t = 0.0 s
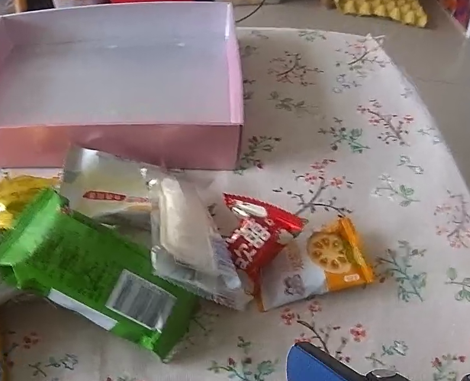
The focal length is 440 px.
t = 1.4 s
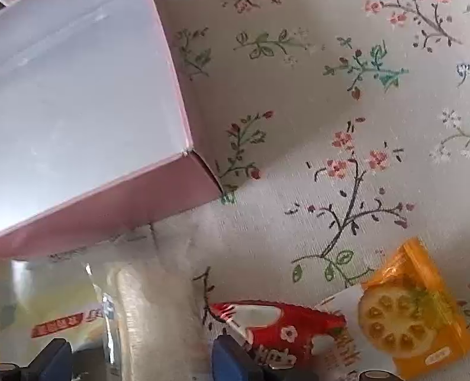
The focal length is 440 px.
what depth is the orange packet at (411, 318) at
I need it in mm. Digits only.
151
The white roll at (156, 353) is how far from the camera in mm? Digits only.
152
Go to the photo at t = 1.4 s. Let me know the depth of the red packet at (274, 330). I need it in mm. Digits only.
141
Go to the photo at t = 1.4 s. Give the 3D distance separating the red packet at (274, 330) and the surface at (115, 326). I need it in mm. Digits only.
68
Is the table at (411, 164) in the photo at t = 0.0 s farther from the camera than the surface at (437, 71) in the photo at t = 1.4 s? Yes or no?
yes
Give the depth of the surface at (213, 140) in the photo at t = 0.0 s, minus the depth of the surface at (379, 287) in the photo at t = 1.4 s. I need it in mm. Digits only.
147
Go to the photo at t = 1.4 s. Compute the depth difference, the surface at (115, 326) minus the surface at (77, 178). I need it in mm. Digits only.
-78
